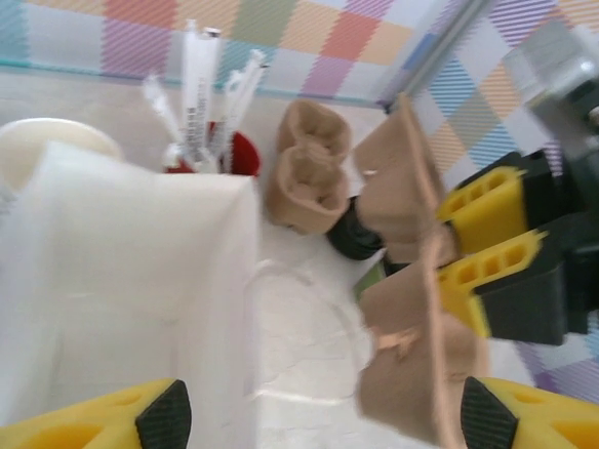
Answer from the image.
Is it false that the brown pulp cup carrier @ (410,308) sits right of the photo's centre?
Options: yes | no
no
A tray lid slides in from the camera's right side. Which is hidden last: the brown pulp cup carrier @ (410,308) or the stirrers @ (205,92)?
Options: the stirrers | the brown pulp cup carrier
the stirrers
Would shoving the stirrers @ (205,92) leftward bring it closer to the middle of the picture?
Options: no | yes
no
